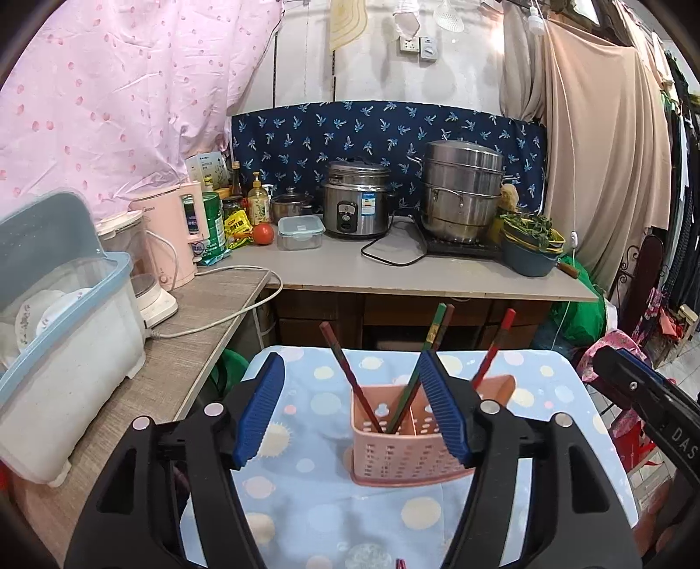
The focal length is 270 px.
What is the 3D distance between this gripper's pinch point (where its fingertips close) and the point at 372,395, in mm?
158

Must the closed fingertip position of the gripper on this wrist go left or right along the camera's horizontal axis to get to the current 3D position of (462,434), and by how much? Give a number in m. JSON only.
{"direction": "right", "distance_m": 0.033}

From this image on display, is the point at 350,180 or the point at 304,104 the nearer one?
the point at 350,180

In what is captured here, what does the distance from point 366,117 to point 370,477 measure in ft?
3.731

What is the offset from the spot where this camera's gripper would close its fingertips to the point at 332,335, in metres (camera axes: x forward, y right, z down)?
(0.104, -0.016, 0.010)

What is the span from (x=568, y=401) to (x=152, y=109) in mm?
1240

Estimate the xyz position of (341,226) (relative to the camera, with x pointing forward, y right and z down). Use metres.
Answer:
(0.887, -0.030, -0.190)

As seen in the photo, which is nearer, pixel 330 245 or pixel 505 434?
pixel 505 434

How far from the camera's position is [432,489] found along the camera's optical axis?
10.26 inches

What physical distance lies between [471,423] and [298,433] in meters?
0.348

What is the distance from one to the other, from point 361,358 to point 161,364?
364 mm

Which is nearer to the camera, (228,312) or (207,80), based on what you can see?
(228,312)

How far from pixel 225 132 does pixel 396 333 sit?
3.866 feet

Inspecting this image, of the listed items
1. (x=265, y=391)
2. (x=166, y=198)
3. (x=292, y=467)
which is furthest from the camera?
(x=166, y=198)

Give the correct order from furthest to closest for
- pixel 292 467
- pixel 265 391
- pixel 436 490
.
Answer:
pixel 292 467 → pixel 436 490 → pixel 265 391

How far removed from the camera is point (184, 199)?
22.97 inches

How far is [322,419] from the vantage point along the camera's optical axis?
1.211 feet

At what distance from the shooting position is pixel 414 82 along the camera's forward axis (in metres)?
0.938

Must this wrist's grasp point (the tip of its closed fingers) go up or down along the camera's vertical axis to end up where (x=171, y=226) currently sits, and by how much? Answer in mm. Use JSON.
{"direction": "up", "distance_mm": 168}

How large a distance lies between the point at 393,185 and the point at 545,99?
868 millimetres

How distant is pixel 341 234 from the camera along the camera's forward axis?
90.8 cm

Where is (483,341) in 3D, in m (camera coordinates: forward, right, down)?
(0.891, 0.489, 0.213)

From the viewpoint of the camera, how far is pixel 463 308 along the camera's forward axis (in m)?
0.798

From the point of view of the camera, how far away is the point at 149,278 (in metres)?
0.476

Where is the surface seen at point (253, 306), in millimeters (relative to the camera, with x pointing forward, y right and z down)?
(520, -197, 45)

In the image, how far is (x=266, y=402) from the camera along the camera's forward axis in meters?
0.091

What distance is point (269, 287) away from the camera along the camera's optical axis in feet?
2.145
